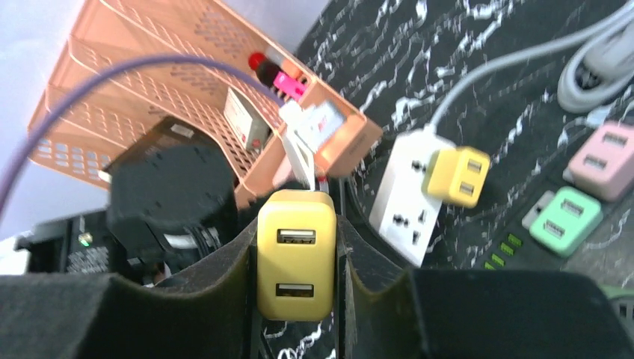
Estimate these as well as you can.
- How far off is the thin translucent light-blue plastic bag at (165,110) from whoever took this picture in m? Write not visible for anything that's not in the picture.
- not visible
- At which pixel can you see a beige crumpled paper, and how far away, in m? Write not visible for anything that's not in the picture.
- not visible
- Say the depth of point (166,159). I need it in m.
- 0.189 m
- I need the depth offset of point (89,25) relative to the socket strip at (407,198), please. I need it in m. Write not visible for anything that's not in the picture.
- 0.147 m
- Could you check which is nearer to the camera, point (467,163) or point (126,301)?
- point (126,301)
